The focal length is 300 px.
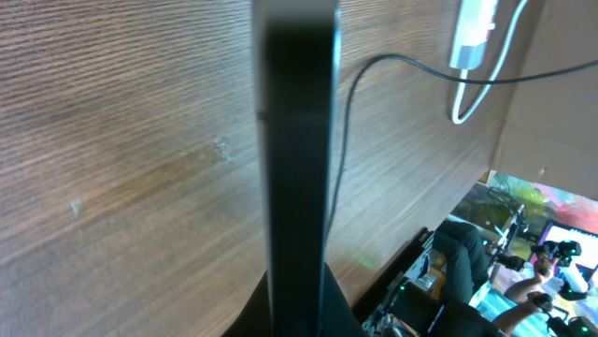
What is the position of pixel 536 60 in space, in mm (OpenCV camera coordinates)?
(517, -237, 653)

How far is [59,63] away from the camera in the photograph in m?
0.126

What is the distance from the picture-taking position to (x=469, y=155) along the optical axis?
0.635 meters

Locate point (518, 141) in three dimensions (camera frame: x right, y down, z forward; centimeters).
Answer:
(55.1, -7.0, 75.6)

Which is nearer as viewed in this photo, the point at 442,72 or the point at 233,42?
the point at 233,42

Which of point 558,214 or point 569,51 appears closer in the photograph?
point 569,51

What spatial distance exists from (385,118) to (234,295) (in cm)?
23.2

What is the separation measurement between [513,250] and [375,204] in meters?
1.978

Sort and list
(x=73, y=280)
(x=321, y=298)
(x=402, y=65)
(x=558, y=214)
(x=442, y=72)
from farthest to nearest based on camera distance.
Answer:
(x=558, y=214)
(x=442, y=72)
(x=402, y=65)
(x=73, y=280)
(x=321, y=298)

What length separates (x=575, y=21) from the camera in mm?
583

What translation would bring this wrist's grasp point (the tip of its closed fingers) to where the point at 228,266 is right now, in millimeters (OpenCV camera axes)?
(-56, 43, 146)

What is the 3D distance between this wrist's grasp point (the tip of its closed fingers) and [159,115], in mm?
118

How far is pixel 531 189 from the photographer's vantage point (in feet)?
6.764

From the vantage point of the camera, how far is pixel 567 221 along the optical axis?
195.2cm

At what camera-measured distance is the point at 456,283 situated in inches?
61.51

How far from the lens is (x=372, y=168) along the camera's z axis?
13.77 inches

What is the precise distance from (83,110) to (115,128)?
0.015 m

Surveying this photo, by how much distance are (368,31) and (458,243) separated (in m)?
1.563

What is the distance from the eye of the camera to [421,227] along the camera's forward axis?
0.581m

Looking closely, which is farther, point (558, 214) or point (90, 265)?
point (558, 214)

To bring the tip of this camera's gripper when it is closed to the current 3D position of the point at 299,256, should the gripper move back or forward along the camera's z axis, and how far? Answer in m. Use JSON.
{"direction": "back", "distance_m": 0.040}

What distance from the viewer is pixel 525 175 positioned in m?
0.782

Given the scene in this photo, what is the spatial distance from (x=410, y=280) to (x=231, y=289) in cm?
37.9

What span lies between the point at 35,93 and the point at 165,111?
0.054 meters

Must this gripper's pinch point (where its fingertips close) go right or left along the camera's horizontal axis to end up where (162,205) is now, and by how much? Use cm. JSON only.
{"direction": "left", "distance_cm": 8.2}

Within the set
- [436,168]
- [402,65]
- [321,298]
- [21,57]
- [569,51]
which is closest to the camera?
[321,298]

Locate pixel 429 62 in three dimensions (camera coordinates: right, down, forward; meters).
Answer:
(0.153, -0.126, 0.354)
